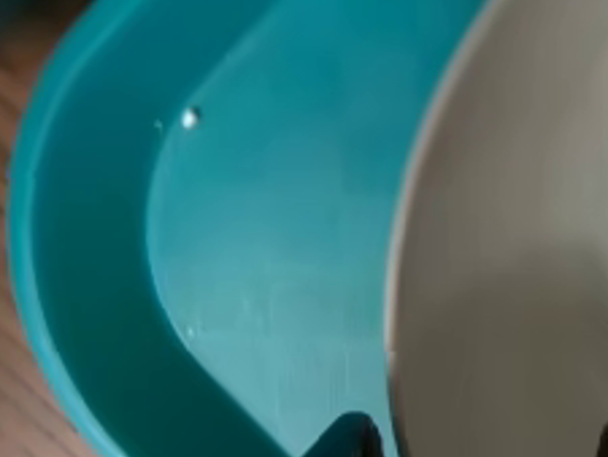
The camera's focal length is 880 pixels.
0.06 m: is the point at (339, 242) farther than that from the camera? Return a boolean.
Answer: true
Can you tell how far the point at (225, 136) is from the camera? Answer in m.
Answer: 0.149 m
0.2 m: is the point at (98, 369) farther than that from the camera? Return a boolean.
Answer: false
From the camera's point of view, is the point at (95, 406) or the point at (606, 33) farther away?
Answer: the point at (95, 406)
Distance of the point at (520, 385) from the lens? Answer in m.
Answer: 0.115 m
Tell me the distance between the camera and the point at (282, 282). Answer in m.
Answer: 0.152 m
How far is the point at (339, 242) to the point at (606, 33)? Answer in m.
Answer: 0.059 m
